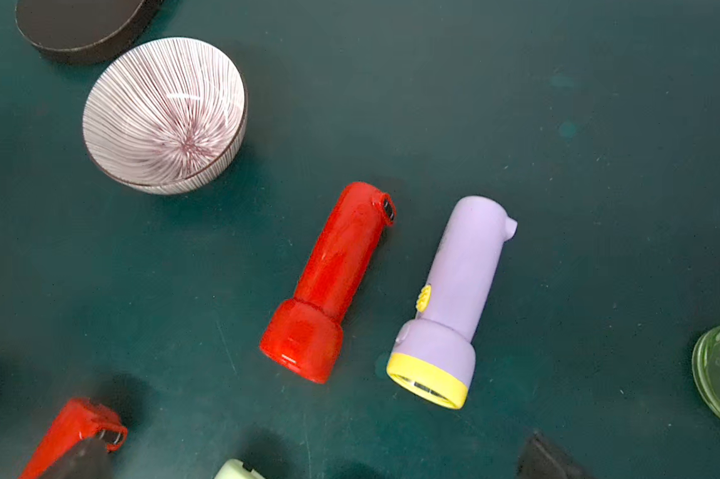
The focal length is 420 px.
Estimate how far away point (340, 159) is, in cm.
33.3
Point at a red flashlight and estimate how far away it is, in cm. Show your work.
Location: (325, 283)
Endpoints: (290, 370), (369, 184)
Apparent size = sqrt((369 - 290)^2 + (370 - 184)^2) = 202 px
Real size ≈ 12.2 cm
Depth = focal length * real size / apparent size = 420 * 12.2 / 202 = 25.4 cm
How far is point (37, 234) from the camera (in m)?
0.324
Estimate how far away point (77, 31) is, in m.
0.375
